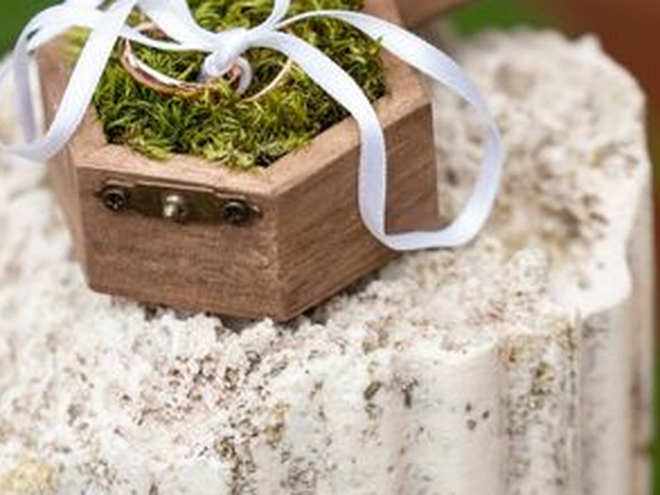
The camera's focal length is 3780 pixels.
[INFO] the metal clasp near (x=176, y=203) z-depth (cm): 61.7
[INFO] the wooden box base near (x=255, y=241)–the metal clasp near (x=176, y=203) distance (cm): 1.4
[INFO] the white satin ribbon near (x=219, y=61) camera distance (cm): 62.2
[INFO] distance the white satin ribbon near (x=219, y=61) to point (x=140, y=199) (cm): 2.6
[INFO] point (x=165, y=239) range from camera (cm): 62.6
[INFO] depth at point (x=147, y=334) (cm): 64.0
